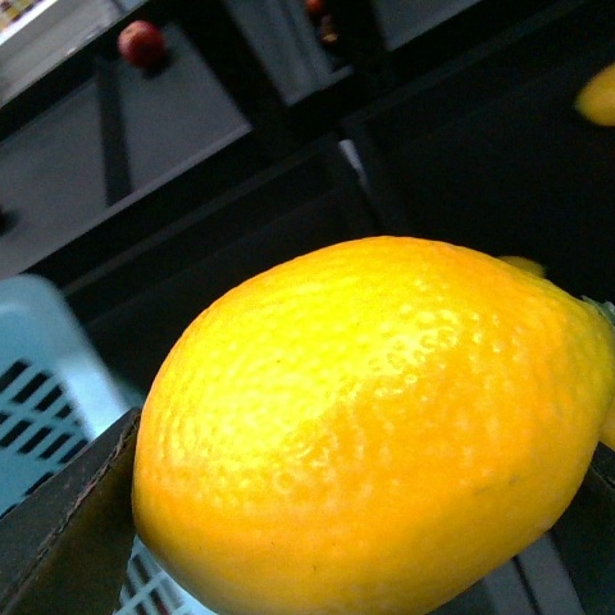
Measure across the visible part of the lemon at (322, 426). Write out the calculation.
True size ≈ 6.8 cm
Edge pixels: (140, 426), (600, 426)
Size in pixels = 600 − 140 = 460 px
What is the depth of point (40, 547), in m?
0.06
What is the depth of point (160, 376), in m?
0.08
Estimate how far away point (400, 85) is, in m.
0.67
